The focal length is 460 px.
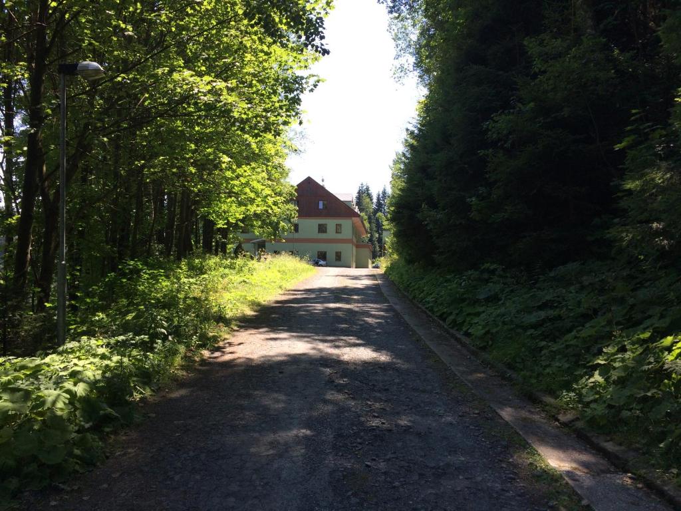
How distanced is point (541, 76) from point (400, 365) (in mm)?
6390

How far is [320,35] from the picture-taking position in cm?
862

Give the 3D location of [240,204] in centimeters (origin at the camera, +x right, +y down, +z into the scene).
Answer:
(-384, -195, 1753)

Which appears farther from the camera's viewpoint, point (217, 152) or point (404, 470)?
point (217, 152)

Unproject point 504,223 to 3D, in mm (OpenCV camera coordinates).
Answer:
(3751, -723, 10453)

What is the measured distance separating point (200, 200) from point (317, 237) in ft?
136

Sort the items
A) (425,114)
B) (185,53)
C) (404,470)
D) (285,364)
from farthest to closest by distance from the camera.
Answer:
(425,114) > (185,53) > (285,364) > (404,470)

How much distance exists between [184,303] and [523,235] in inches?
291

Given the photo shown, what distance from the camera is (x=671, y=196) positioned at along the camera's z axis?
204 inches

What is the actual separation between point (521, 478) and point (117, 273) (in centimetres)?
1358

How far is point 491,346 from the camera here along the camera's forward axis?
7871mm

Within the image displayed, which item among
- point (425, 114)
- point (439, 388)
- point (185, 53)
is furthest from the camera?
point (425, 114)

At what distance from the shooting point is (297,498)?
3299 mm

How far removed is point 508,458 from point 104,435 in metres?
3.74

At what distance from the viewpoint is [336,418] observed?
16.1ft

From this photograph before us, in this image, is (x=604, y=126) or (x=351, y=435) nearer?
(x=351, y=435)

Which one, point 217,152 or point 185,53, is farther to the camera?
point 217,152

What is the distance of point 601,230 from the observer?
28.0 feet

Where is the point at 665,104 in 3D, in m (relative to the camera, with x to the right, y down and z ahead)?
(5.80, -2.69, 8.16)

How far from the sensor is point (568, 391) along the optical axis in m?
5.47

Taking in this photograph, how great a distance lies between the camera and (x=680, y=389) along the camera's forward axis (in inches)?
161

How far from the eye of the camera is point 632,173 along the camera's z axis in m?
6.03

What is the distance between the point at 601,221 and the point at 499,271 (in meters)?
2.52
